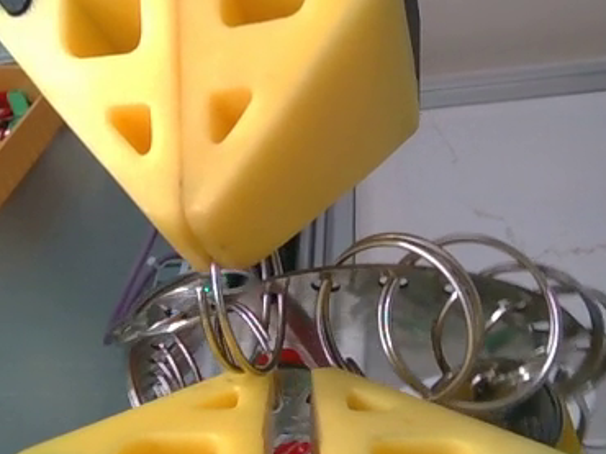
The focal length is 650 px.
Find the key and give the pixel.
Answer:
[285,438]

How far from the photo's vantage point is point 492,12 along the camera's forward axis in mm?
724

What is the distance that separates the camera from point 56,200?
73.0 cm

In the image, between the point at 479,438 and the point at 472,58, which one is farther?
the point at 472,58

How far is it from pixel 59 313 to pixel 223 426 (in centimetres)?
60.4

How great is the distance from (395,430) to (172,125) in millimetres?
42

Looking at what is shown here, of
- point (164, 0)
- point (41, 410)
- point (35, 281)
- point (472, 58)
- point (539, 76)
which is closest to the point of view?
point (164, 0)

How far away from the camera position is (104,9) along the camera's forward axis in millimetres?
77

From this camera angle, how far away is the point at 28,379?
0.592 metres

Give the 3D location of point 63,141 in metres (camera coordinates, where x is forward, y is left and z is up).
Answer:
(0.795, 0.302, 0.107)

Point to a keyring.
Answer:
(420, 317)

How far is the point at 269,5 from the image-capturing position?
76 mm

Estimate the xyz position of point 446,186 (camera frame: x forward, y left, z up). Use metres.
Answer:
(0.639, -0.141, 0.041)

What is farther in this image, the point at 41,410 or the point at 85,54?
the point at 41,410

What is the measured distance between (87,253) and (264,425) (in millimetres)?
633

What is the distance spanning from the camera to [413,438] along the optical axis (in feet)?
0.242

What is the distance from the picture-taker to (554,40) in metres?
0.752

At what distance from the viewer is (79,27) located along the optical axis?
0.077 m

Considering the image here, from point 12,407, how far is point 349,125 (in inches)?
23.28
